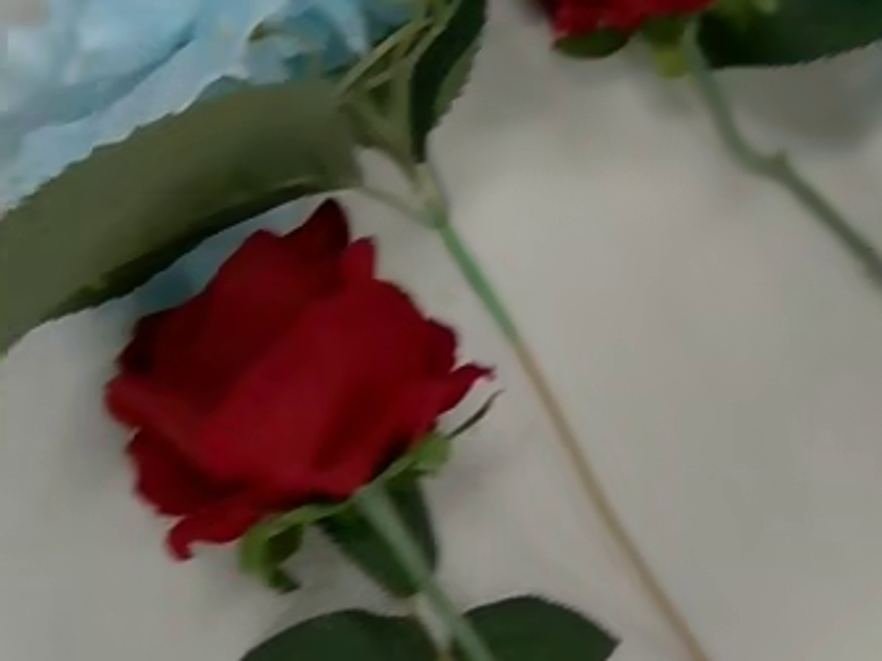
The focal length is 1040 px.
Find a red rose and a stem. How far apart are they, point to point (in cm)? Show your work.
Red rose: pixel (293, 370), depth ≈ 22.1 cm
Stem: pixel (380, 509), depth ≈ 26.5 cm
Offset across the image ≈ 3.4 cm
Depth offset = 26.5 − 22.1 = 4.4 cm
Straight-line distance = √(offset across the image² + depth offset²) = √(3.4² + 4.4²) = 5.6 cm
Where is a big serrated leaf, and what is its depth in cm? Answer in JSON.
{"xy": [306, 146], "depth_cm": 23.5}
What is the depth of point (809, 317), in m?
0.405
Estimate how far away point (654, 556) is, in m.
0.350
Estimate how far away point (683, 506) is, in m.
0.359
